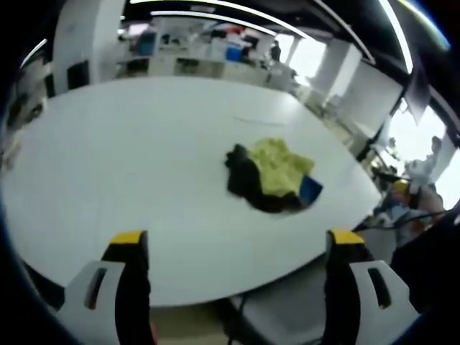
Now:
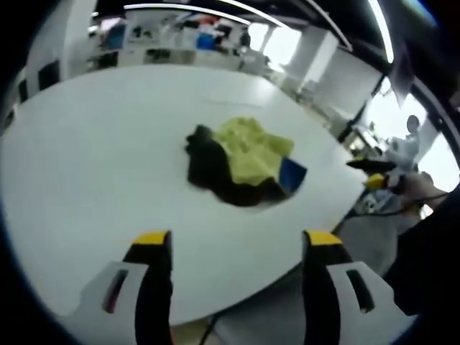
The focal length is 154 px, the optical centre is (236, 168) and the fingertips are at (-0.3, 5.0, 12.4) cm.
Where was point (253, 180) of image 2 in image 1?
[278, 192]
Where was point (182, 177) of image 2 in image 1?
[221, 188]
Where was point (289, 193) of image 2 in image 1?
[306, 205]
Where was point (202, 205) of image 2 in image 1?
[237, 210]
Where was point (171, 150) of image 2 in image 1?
[210, 164]
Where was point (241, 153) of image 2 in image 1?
[270, 170]
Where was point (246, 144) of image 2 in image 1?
[275, 162]
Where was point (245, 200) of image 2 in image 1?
[271, 207]
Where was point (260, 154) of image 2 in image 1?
[285, 171]
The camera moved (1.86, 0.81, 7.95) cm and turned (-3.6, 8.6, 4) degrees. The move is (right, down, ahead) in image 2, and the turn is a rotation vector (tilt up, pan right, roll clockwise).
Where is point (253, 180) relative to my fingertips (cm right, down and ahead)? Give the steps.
Same point in image 1: (278, 192)
Lens distortion: small
With the camera's turn undone = (278, 192) rotated by (3.6, -8.6, -4) degrees = (255, 180)
Shift in x = 255 - 253 = 2 px, too small to triangulate
Depth by eye ~ 29.2 cm
Right of the camera = (x - centre x) * depth / focal length = (253 - 236) * 29.2 / 154 = 3.2 cm
Down from the camera = (y - centre y) * depth / focal length = (180 - 168) * 29.2 / 154 = 2.3 cm
Offset = (right, down, depth) - fingertips = (3.2, 2.3, 29.2) - (-0.3, 5.0, 12.4) = (3.5, -2.7, 16.8) cm
Between the fingers? no
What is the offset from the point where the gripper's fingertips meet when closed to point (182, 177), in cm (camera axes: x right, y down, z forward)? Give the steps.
Same point in image 1: (221, 188)
Lens distortion: too large to triangulate
Depth by eye ~ 28.6 cm
Right of the camera ~ -10.5 cm
Down from the camera ~ 1.9 cm
Offset = (right, down, depth) - fingertips = (-10.5, 1.9, 28.6) - (-0.3, 5.0, 12.4) = (-10.2, -3.1, 16.2) cm
Between the fingers? no
